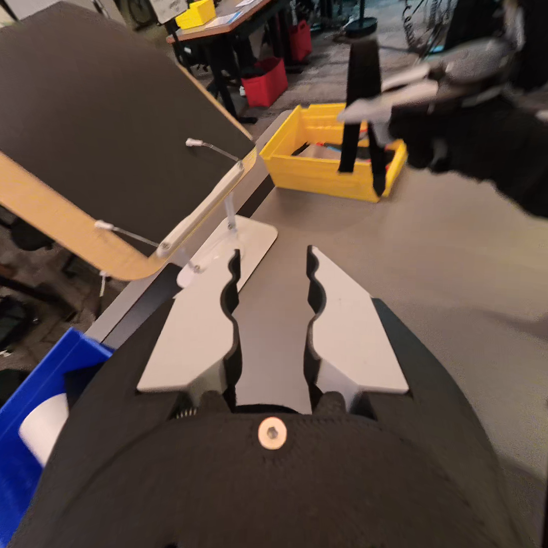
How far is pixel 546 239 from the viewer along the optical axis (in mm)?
377

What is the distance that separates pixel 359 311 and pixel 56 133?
0.454 m

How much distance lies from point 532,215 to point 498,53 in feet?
0.549

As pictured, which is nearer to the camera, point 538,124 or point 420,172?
point 538,124

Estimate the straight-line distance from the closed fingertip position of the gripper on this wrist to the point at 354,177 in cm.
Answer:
40.0

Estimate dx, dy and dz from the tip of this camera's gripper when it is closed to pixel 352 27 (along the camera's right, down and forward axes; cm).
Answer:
(95.0, -298.4, 264.6)

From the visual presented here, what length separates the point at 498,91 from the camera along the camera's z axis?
221 millimetres

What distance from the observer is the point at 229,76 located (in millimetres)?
2669

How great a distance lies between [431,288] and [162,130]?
508mm

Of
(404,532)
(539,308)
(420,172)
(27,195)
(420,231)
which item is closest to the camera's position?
(404,532)

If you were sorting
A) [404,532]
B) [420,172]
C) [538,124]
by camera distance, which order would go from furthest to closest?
[420,172] → [538,124] → [404,532]

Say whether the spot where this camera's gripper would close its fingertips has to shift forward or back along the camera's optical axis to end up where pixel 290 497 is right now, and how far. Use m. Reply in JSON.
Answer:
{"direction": "back", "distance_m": 0.111}

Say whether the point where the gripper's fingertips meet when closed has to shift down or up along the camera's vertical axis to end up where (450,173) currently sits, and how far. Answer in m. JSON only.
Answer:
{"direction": "up", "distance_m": 0.201}

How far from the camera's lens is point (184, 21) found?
1.942 m

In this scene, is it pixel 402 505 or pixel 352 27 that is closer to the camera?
pixel 402 505

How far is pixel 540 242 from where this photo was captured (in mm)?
377

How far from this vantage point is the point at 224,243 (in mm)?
549

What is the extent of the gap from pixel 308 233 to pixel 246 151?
0.205 meters

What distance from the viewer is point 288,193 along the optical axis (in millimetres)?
596

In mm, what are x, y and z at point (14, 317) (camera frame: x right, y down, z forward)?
(-1666, 279, 1474)

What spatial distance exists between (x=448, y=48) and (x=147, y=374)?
199.6cm

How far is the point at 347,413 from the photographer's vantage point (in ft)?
0.215

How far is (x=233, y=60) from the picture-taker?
2.340 m

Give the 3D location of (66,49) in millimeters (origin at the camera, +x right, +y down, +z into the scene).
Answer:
(-319, -346, 354)

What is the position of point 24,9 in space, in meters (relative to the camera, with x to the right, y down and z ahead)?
(-2.872, -3.046, 2.645)

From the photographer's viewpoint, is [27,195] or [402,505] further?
[27,195]

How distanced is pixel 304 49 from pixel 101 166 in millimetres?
3586
